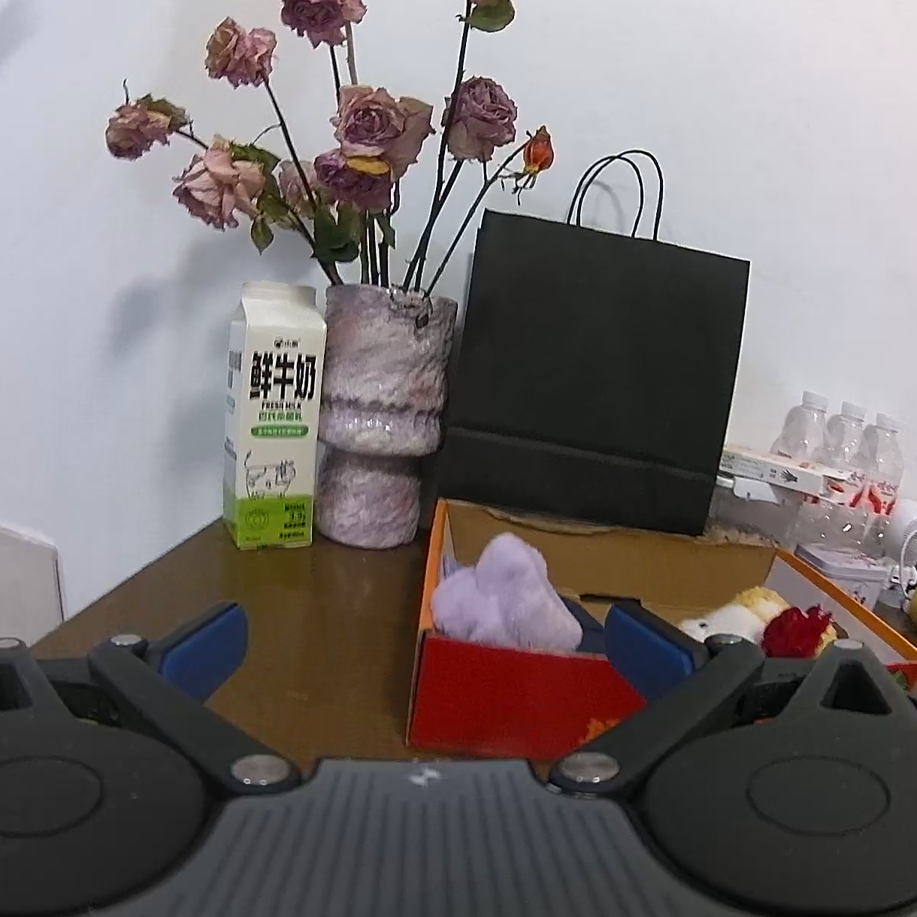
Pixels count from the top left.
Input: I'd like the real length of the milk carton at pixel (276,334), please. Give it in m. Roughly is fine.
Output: 0.23 m.
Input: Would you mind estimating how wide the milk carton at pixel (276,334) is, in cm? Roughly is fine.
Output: 8 cm.
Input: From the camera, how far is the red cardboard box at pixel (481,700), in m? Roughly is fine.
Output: 0.25 m.
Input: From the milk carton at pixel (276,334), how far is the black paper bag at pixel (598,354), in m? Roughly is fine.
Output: 0.27 m.
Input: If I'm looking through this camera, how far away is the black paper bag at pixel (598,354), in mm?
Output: 465 mm.
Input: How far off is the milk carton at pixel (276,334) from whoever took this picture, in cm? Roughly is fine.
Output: 45 cm.
